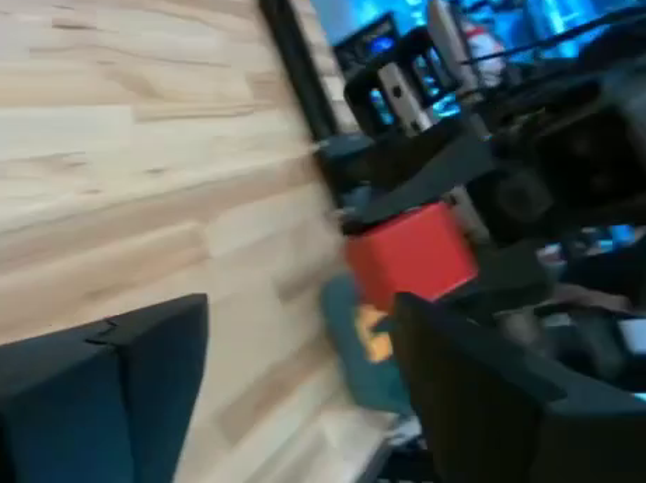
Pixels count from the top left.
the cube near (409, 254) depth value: 159 millimetres
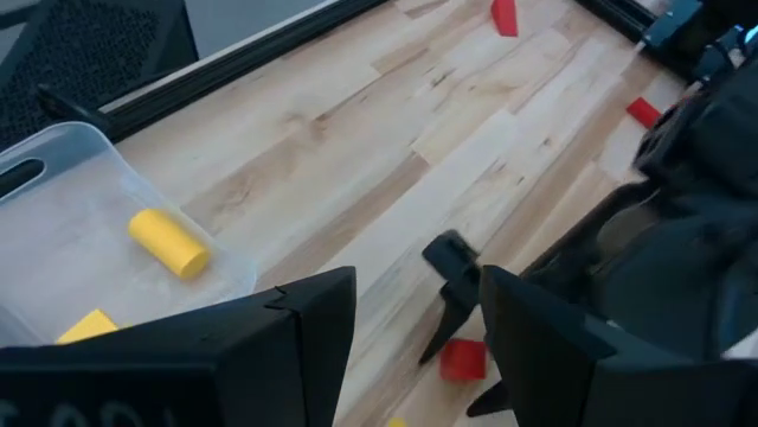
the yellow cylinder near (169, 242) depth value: 309 millimetres
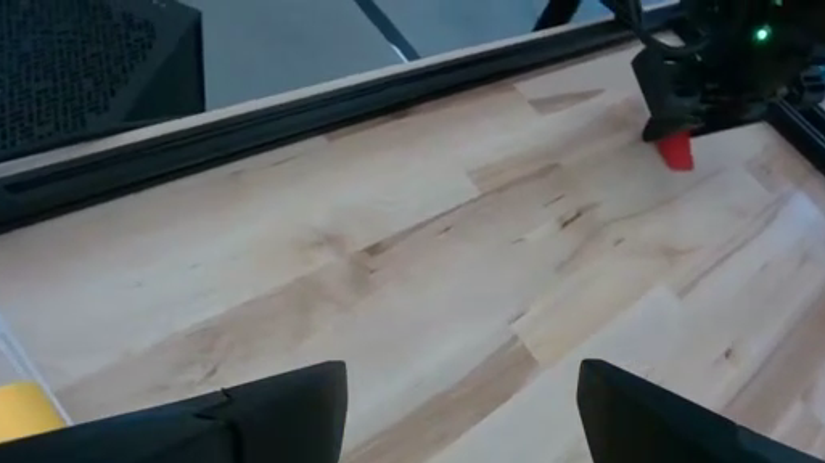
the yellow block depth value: 214 millimetres
